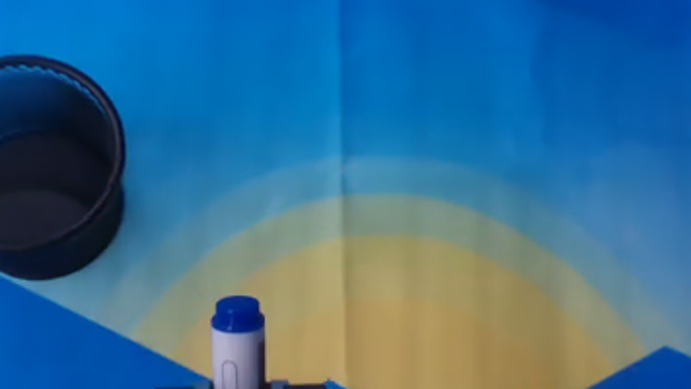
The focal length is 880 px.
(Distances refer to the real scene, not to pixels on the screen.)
The distance from the spot at pixel [96, 294] to the spot at pixel [643, 246] is 31 cm.
The camera is separated from the spot at pixel [96, 294] by 45 cm.
From the lens, the spot at pixel [518, 212] is about 51 cm away.
The spot at pixel [518, 212] lies at a distance from the spot at pixel [199, 244] of about 18 cm.
The spot at pixel [199, 244] appears at a camera distance of 46 cm.
